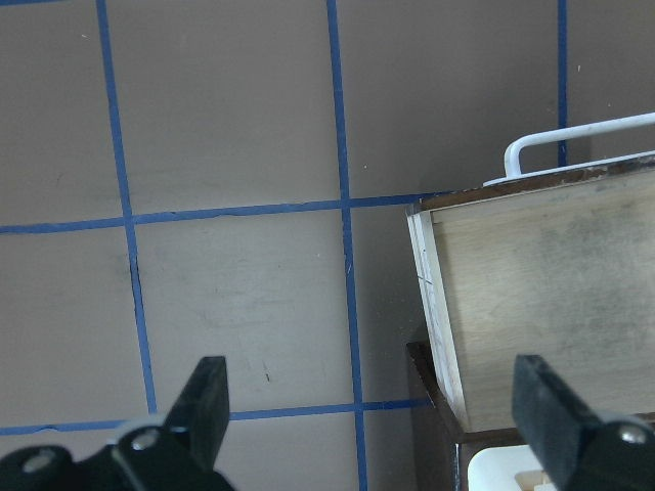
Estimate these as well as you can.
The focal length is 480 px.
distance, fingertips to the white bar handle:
27.6 cm.
